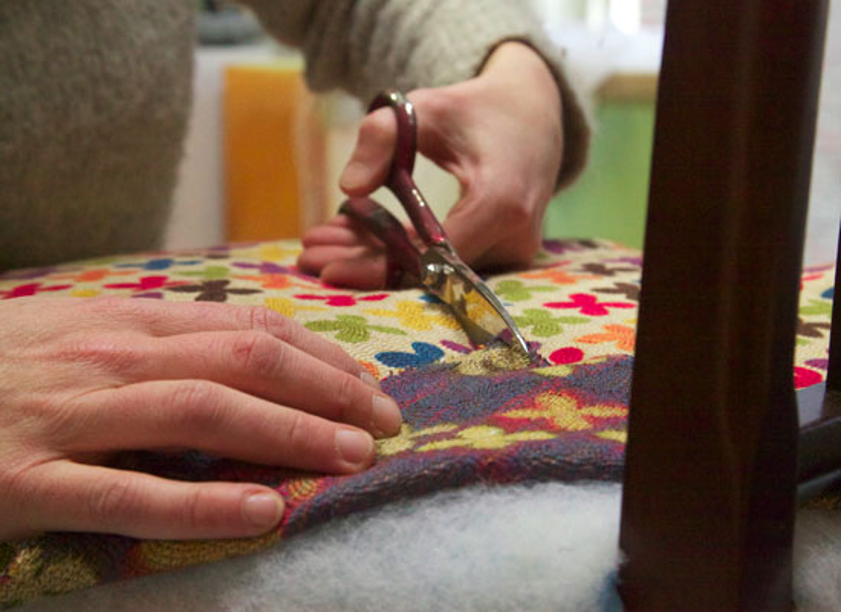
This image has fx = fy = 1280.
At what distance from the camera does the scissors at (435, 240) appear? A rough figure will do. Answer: roughly 58 centimeters
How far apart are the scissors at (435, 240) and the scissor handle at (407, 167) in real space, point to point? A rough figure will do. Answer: roughly 7 centimeters
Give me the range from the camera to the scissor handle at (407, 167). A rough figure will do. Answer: roughly 63 centimeters
